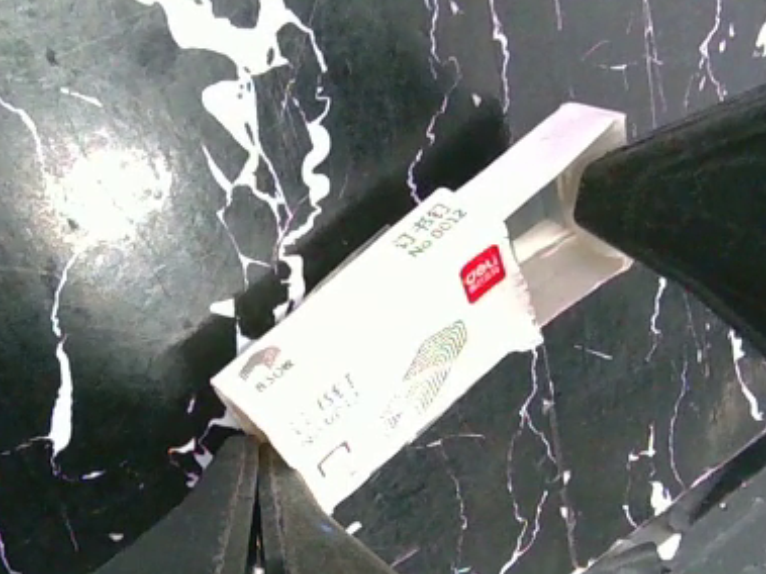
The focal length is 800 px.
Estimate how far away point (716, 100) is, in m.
0.178
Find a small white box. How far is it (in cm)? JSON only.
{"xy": [445, 296], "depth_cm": 13.2}
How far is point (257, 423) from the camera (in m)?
0.127
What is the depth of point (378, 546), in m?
0.178
